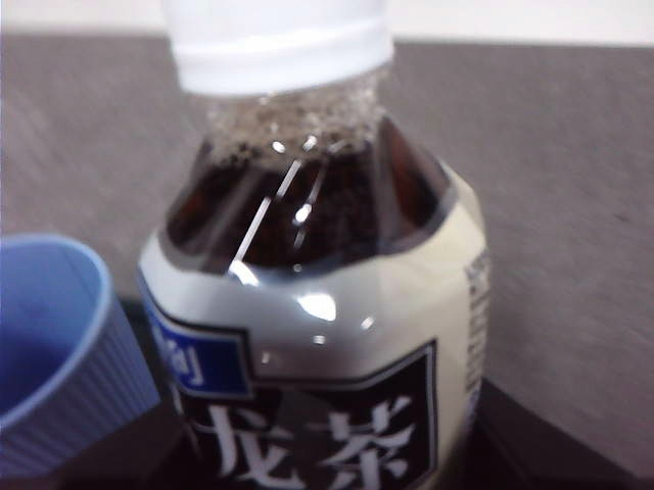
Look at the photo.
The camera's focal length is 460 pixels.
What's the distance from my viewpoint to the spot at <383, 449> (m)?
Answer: 0.068 metres, roughly.
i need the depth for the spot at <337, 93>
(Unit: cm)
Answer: Approximately 6.5 centimetres.
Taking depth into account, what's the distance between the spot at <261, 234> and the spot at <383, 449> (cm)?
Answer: That's roughly 3.6 centimetres.
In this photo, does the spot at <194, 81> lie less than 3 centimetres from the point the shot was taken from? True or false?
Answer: false
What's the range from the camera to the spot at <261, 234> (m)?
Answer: I'd estimate 0.063 metres.
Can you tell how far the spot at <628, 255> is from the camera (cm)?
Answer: Depth: 29.9 centimetres.
